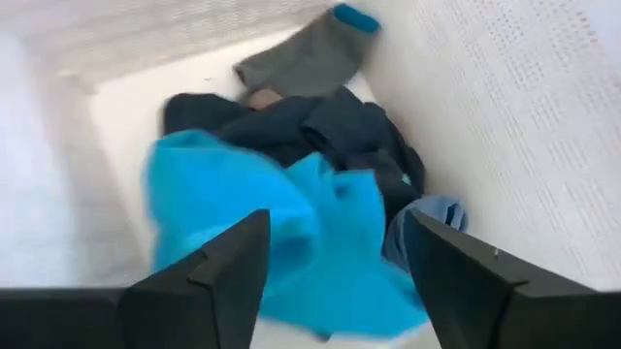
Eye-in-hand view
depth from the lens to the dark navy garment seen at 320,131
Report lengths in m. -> 0.234 m
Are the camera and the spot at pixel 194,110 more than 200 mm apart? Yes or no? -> Yes
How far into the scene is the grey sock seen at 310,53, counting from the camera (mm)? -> 311 mm
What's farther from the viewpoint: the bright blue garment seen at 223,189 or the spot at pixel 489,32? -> The spot at pixel 489,32
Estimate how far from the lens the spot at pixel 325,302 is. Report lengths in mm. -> 173 mm
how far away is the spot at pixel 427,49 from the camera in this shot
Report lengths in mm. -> 247 mm
